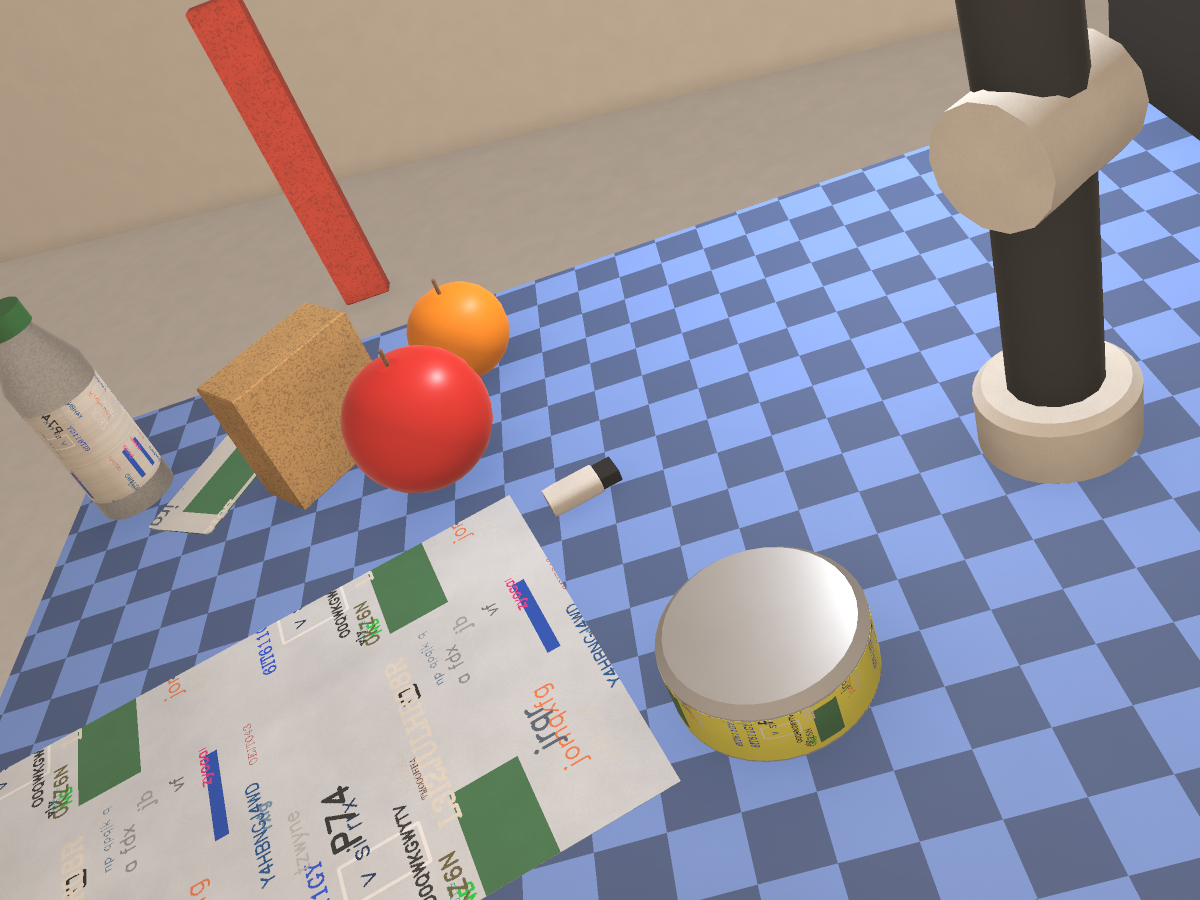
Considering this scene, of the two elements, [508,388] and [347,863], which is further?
[508,388]

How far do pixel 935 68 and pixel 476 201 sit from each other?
1239 millimetres

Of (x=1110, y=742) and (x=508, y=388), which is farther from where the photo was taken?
(x=508, y=388)

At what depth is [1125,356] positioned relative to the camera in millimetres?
467

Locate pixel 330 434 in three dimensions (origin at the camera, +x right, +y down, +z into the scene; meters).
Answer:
(-0.157, -0.009, 0.636)

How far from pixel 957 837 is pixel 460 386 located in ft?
1.069

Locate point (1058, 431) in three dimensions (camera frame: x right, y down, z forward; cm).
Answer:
(18.9, -0.8, 45.1)

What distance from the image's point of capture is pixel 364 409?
1.858 ft

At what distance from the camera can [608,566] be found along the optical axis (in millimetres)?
522

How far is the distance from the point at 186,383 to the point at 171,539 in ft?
7.356

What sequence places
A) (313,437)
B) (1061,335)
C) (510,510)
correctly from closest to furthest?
(1061,335) → (510,510) → (313,437)

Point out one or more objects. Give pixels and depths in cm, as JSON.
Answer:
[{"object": "card", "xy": [207, 493], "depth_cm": 68.2}, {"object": "can", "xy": [769, 653], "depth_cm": 41.0}]

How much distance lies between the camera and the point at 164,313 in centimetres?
311.6

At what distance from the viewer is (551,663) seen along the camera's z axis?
19.21 inches

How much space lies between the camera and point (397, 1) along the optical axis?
3.043m

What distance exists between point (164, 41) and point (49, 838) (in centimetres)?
322.7

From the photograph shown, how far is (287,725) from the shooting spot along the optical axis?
0.511 metres

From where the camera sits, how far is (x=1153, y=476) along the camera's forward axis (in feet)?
1.507
